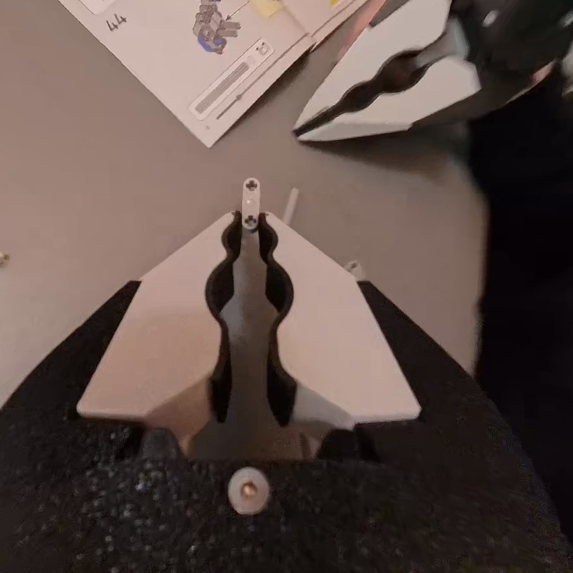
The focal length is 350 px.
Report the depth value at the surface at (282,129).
8.0 in
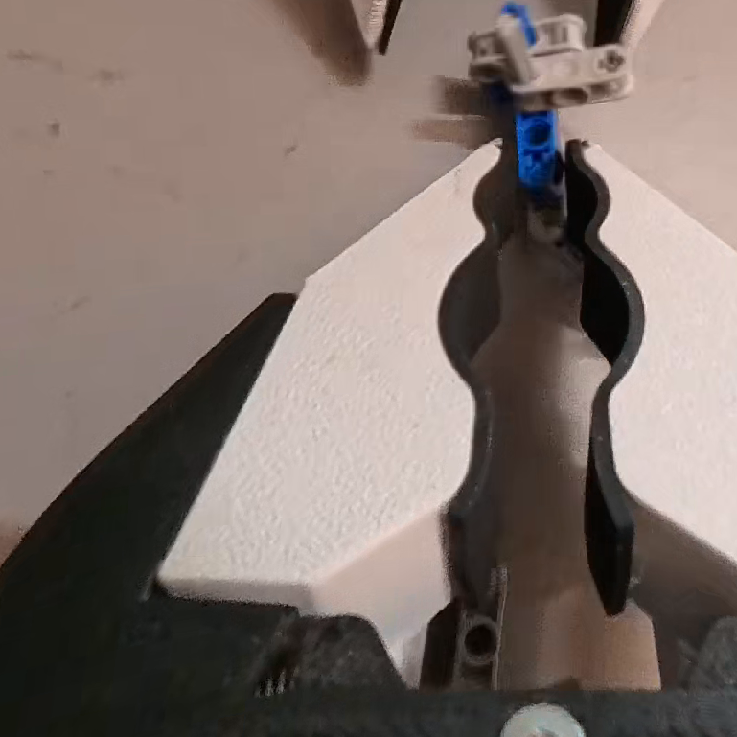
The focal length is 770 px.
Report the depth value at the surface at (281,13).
6.2 in
